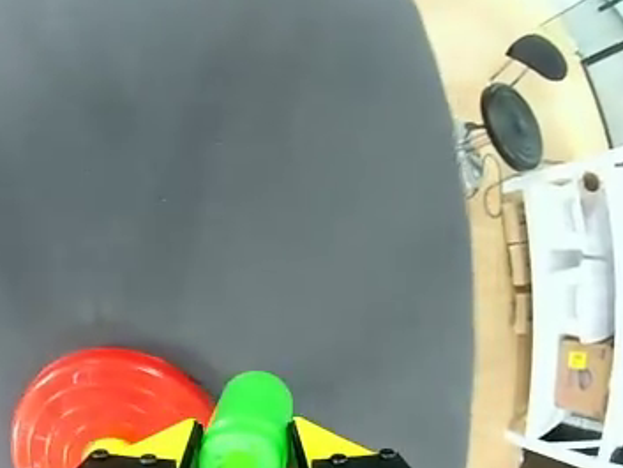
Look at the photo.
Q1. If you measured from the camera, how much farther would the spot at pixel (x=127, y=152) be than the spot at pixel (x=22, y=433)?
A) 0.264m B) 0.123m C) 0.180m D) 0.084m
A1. D) 0.084m

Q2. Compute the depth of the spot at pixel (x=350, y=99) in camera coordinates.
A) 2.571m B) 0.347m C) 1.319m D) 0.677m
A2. B) 0.347m

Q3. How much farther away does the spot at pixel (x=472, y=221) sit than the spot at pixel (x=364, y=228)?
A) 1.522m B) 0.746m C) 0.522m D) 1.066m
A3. D) 1.066m

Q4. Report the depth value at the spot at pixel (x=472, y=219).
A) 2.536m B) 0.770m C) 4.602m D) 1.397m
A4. D) 1.397m

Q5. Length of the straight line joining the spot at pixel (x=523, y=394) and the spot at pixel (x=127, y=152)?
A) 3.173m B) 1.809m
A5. B) 1.809m

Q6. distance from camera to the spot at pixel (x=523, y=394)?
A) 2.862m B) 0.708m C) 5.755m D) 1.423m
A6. D) 1.423m

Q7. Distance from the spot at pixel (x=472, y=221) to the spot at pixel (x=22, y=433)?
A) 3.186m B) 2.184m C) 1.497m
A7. C) 1.497m

